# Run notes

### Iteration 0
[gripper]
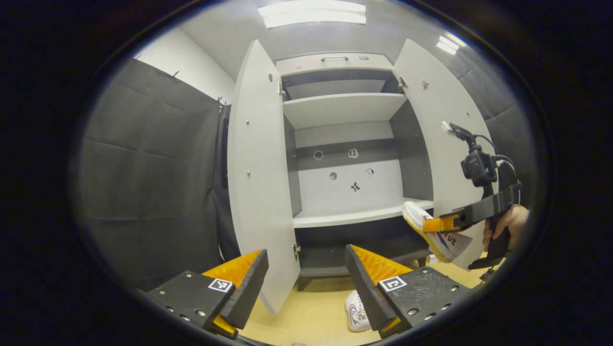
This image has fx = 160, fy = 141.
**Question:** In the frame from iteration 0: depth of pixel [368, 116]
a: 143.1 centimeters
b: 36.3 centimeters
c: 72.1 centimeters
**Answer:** c


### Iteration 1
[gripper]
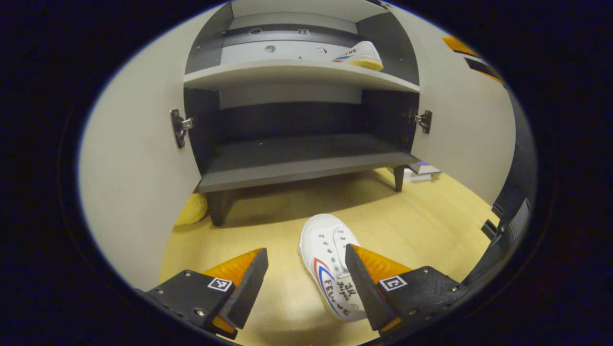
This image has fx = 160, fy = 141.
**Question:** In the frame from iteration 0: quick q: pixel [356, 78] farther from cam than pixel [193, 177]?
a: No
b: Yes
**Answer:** a

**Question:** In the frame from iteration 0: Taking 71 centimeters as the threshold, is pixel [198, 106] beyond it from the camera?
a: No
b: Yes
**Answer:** b

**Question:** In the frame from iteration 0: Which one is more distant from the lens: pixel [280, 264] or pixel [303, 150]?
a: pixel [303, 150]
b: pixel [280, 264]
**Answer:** a

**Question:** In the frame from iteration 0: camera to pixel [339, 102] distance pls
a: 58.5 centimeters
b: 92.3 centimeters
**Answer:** a

